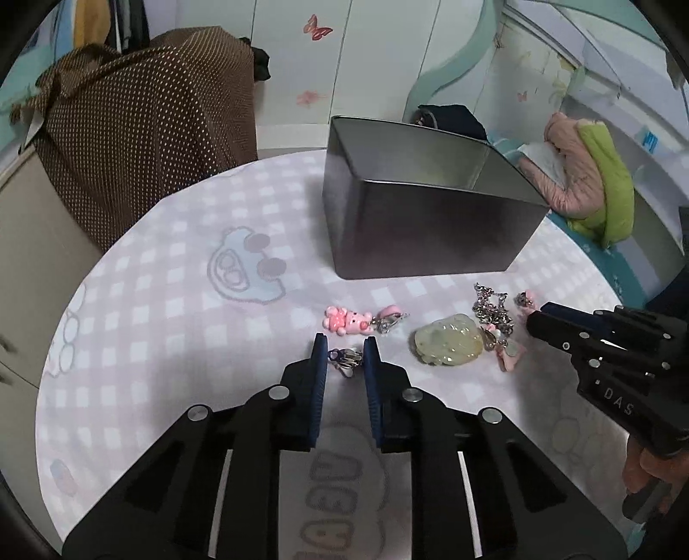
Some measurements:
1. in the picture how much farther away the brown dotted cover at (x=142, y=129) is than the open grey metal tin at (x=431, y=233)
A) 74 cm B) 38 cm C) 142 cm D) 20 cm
D
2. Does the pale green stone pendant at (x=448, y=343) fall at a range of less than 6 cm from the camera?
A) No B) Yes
A
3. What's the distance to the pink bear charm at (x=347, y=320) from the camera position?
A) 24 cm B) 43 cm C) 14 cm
C
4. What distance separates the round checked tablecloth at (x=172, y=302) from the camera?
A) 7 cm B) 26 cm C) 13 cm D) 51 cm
C
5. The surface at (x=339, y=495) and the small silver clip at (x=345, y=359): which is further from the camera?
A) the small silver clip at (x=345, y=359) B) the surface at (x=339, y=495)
A
